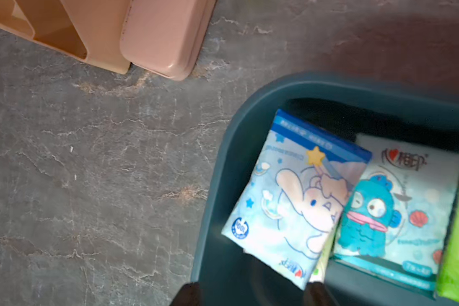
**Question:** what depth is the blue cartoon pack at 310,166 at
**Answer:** About 14.3cm.

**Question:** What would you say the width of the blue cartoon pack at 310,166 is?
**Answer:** About 4.8cm.

